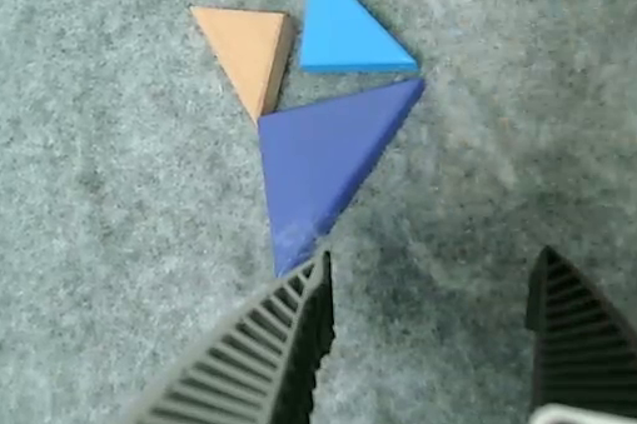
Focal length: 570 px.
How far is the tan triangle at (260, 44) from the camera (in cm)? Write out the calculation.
Physical span ≈ 2.2 cm
Opposite edges: (221, 66), (292, 26)
Apparent span = √((292 - 221)² + (66 - 26)²) = 81 px
Distance = focal length · physical span / apparent span = 570 · 2.2 / 81 = 15.5 cm
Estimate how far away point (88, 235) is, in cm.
15.7
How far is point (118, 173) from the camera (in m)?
0.160
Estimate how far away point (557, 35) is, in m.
0.138
